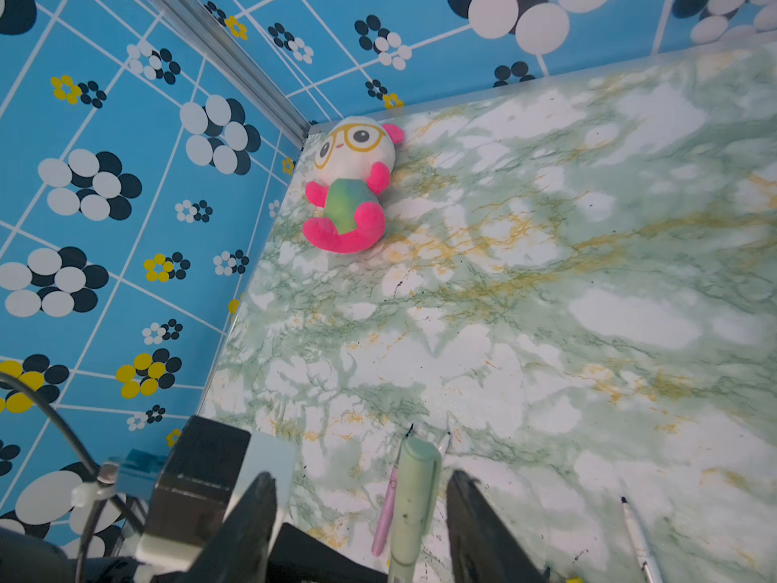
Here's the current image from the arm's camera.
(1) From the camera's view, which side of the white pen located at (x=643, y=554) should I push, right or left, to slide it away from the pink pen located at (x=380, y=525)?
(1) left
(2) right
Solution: (1) left
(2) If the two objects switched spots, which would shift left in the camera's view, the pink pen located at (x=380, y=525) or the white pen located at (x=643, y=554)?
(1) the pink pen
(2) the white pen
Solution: (2) the white pen
